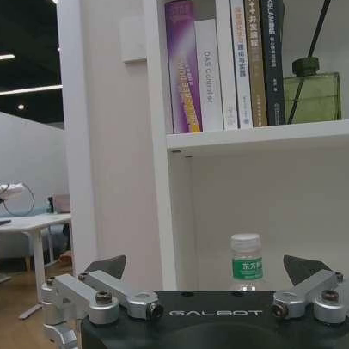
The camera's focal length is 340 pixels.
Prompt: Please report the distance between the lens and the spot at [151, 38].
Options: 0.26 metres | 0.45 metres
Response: 0.45 metres

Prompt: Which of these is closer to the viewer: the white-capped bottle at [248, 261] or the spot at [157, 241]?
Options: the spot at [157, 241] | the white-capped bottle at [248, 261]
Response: the white-capped bottle at [248, 261]

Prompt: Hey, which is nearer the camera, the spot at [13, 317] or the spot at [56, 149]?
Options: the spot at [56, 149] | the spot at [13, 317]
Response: the spot at [13, 317]

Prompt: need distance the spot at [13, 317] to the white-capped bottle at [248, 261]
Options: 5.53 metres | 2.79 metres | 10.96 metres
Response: 2.79 metres

